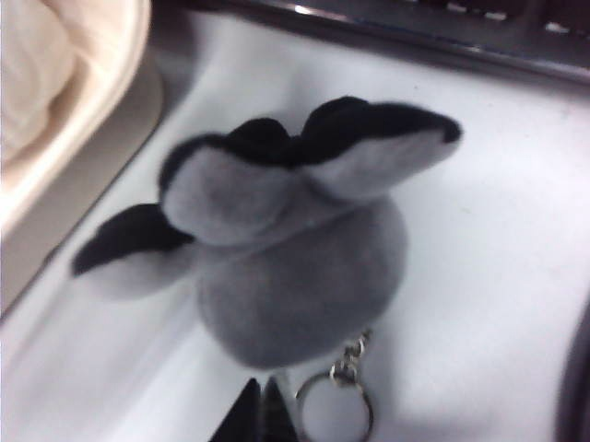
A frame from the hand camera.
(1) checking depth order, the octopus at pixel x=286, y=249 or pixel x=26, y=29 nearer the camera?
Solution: octopus at pixel x=286, y=249
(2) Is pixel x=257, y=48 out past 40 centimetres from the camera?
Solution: Nope.
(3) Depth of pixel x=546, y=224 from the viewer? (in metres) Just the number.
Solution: 0.129
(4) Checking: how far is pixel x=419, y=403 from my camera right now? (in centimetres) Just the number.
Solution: 12.6
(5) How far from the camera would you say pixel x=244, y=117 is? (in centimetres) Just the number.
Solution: 14.8
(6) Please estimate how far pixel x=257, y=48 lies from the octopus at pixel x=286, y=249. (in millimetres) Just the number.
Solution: 95
